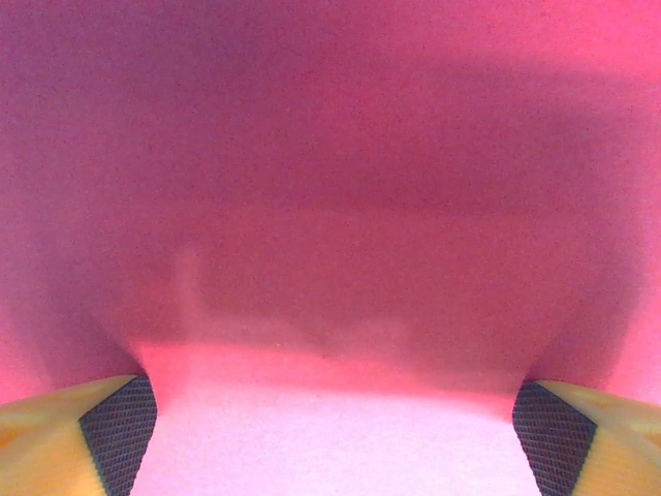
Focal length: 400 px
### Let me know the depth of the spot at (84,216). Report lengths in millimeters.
It's about 74 mm away.

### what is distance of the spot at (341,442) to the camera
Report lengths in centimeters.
9.7 cm.

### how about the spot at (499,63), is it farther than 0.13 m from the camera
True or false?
false

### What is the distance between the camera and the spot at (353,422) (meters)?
Roughly 0.094 m from the viewpoint.

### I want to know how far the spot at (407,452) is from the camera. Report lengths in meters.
About 0.098 m.

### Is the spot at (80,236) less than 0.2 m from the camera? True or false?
true

